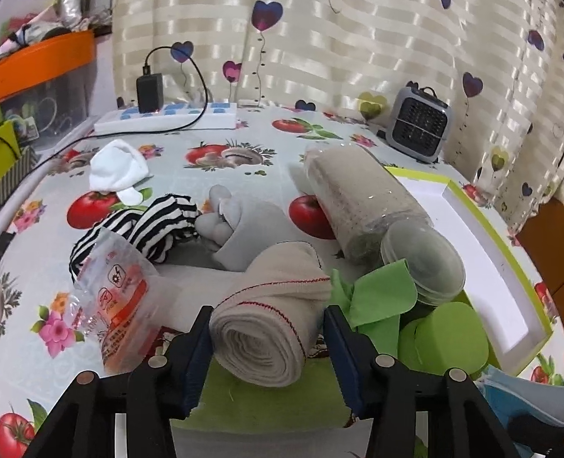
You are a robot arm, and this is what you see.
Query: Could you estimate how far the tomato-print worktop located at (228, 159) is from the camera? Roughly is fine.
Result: 31 cm
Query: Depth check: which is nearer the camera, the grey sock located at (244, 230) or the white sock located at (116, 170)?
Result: the grey sock
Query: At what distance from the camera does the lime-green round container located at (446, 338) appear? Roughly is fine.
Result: 11 cm
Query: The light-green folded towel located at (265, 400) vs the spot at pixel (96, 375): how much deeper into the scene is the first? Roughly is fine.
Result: 5 cm
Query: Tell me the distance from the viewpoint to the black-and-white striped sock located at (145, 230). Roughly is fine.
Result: 15 cm
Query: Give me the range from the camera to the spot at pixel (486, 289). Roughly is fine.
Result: 22 cm
